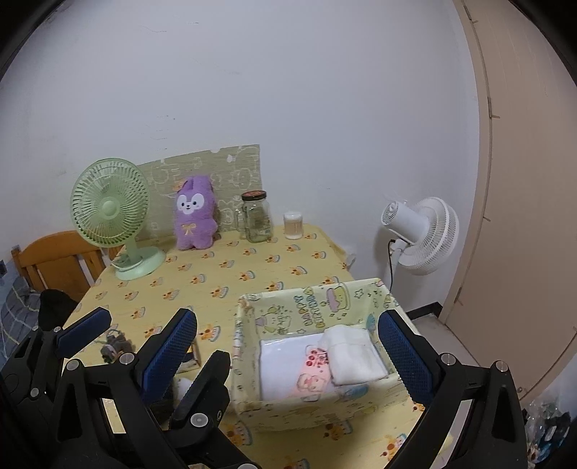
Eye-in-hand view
Distance from the spot at (216, 306) to the spot at (247, 429) (cm)? Approximately 25.1 cm.
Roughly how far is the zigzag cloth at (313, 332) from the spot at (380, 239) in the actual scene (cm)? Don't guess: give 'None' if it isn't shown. None
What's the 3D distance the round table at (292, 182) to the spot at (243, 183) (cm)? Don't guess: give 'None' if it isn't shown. None
Locate a fabric storage box and estimate the distance from the camera (cm). Don't guess: give 'None' if it isn't shown. (307, 310), 29.3 cm
Along the viewing direction, how far away is the white fan at (422, 235) (cm)? Don't guess: give 'None' if it isn't shown. Looks like 64.6 cm.
